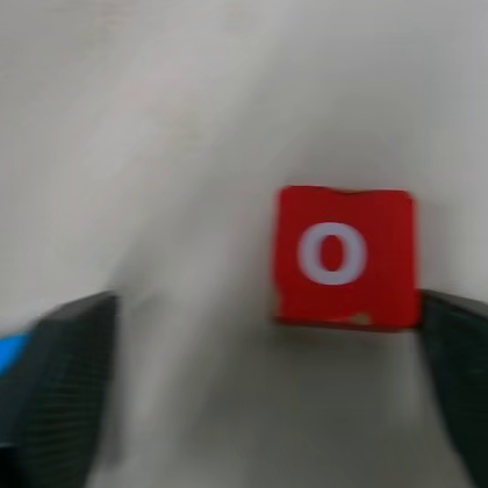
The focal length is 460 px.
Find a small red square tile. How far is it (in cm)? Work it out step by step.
Location: (344, 248)
Endpoints: (273, 254), (416, 262)
Apparent span = √((416 − 273)² + (262 − 254)²) = 143 px
True span ≈ 3.0 cm
Depth = focal length × true span / apparent span = 460 × 3.0 / 143 = 9.7 cm
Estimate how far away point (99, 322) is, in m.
0.088
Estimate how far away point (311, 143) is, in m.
0.115
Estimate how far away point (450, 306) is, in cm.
8.3
